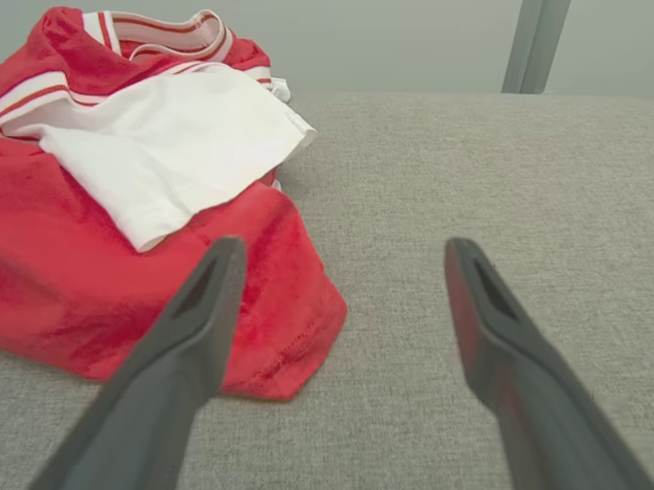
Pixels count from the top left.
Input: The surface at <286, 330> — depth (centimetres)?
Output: Somewhere near 20.1 cm.
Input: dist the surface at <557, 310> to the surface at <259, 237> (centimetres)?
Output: Approximately 14.1 cm.
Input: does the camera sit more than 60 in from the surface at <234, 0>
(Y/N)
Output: N
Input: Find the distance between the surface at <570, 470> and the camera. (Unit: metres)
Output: About 0.062 m from the camera.
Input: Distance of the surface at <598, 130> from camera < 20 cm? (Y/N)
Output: N
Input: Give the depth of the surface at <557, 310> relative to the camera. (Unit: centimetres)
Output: 23.2 cm, roughly.
